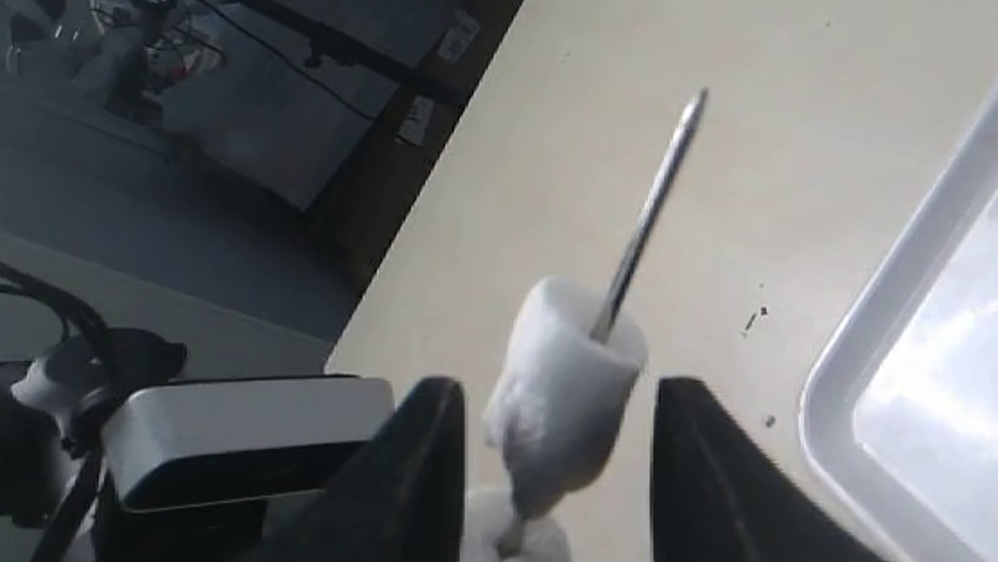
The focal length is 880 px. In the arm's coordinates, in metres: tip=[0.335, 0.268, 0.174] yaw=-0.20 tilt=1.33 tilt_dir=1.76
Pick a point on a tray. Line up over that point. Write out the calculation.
Tray: pixel (971, 421)
Where the gripper would land: (560, 439)
Gap right in the image ≈ -0.045 m, after correcting for the viewing angle (in raw pixels, the point is right of the landing spot)
Gap up in the image ≈ 0.085 m
Image right, in the arm's axes = (cos(yaw), sin(yaw)) = (cos(-0.20), sin(-0.20)) = (0.980, -0.199)
Image up, in the arm's axes = (-sin(yaw), cos(yaw)) = (0.199, 0.980)
Move = gap right × image right + gap up × image up = -0.045 × (0.980, -0.199) + 0.085 × (0.199, 0.980) = (-0.027, 0.092) m
New position = tip + move = (0.335, 0.268) + (-0.027, 0.092) = (0.308, 0.360) m
Distance to move = √((-0.027)² + 0.092²) = 0.096 m
Lined up before moving (within 0.02 m)? 0.096 ≥ 0.02, so no
